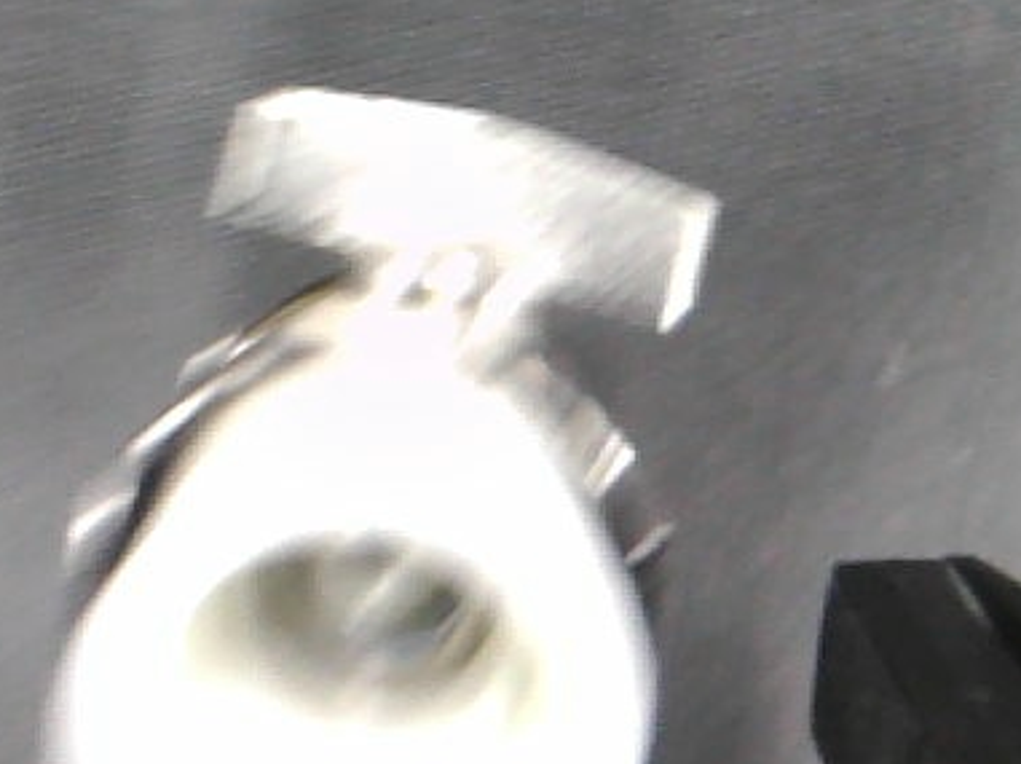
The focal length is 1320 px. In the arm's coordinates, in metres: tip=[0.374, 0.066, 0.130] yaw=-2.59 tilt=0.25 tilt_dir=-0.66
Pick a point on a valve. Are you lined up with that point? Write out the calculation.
Valve: pixel (368, 633)
Going straight down, the gripper lands at: (375, 571)
Error right in the image ≈ -0.003 m
Error up in the image ≈ -0.025 m
Image right, in the arm's axes = (cos(yaw), sin(yaw)) = (cos(-2.59), sin(-2.59)) = (-0.852, -0.524)
Image up, in the arm's axes = (-sin(yaw), cos(yaw)) = (0.524, -0.852)
Move = error right · image right + error up · image up = -0.003 · (-0.852, -0.524) + (-0.025) · (0.524, -0.852) = (-0.011, 0.023) m
Goal = tip + move = (0.374, 0.066) + (-0.011, 0.023) = (0.363, 0.089) m
Distance to move = √((-0.011)² + 0.023²) = 0.025 m
Lined up (within 0.02 m)? 0.025 ≥ 0.02, so no
